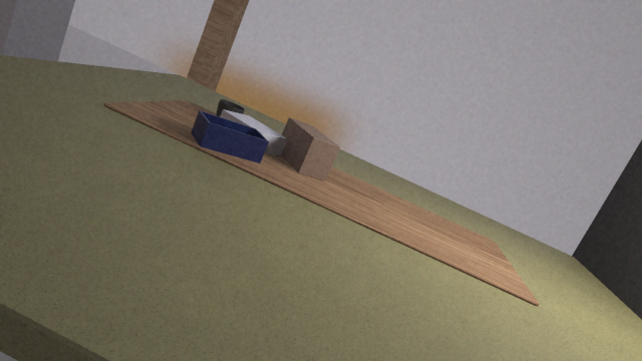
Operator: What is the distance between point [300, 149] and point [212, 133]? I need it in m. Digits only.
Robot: 0.168
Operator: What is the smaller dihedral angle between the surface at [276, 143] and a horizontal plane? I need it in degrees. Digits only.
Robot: 90
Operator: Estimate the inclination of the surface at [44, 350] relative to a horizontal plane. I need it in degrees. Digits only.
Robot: 90
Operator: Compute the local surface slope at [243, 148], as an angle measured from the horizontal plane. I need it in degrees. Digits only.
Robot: 90
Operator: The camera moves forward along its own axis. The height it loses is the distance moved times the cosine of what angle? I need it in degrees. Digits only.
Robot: 77
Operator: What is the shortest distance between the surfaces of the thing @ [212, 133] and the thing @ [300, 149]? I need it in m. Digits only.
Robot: 0.074
